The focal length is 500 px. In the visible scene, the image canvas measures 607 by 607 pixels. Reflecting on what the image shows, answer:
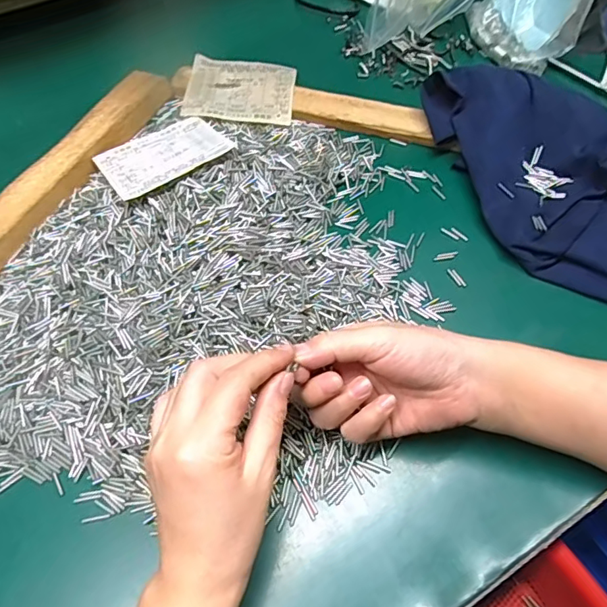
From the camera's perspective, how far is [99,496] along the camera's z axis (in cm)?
33.1

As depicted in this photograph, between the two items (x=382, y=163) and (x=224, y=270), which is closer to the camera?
(x=224, y=270)

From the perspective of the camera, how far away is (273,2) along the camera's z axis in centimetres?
63.0

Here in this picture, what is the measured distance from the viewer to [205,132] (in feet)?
1.560

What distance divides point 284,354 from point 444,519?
0.156m

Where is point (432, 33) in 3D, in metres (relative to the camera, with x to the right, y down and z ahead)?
(0.149, -0.310, 0.579)

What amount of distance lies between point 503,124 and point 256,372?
1.136 feet

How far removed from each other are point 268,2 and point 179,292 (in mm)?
445

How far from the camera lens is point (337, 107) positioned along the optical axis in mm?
503

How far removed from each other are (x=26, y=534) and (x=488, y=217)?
41.5 centimetres

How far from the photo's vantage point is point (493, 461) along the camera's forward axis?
342 mm

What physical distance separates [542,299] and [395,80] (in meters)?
0.292

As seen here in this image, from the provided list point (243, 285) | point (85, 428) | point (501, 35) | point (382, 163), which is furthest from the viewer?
point (501, 35)

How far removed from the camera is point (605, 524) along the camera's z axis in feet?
1.472

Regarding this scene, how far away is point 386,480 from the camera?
33.5 centimetres

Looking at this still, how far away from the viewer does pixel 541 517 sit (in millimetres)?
321

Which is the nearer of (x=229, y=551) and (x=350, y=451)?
(x=229, y=551)

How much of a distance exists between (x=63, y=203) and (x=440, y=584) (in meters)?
0.422

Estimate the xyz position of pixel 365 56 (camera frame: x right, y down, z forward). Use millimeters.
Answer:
(69, -274, 561)

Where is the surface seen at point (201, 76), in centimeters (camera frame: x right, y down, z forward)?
(-10.6, -23.5, 52.3)

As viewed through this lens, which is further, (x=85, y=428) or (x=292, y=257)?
(x=292, y=257)

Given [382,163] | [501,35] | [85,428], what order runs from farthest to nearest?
[501,35], [382,163], [85,428]

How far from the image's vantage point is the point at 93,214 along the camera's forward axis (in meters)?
0.434
